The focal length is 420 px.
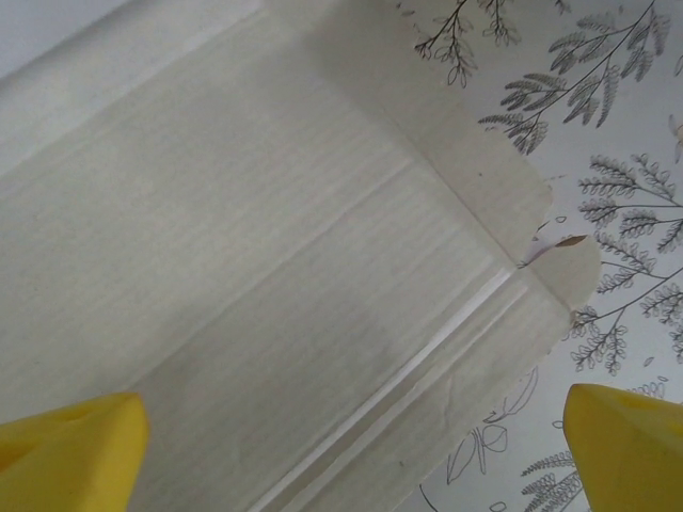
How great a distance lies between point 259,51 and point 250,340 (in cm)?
10.1

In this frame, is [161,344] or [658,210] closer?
[161,344]

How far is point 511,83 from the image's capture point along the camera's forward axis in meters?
0.158

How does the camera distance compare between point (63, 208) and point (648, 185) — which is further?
point (648, 185)

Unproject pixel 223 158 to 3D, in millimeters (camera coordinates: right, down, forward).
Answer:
(-41, -33, 140)

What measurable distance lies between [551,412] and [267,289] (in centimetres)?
10.6

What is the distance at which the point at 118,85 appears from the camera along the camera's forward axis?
13.9 centimetres

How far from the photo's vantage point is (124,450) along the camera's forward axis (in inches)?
3.42

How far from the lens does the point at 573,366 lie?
14.6cm

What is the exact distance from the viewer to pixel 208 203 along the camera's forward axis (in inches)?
5.41

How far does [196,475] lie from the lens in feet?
0.412

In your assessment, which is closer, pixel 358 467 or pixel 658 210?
pixel 358 467

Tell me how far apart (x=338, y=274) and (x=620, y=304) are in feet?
0.342

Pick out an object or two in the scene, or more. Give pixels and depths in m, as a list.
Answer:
- creased pale cardboard (278, 277): 0.137 m

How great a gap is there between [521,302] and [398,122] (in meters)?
0.078

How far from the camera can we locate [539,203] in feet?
0.500

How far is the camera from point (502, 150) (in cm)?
15.3

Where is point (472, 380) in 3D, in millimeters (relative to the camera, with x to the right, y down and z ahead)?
(43, 42, 140)
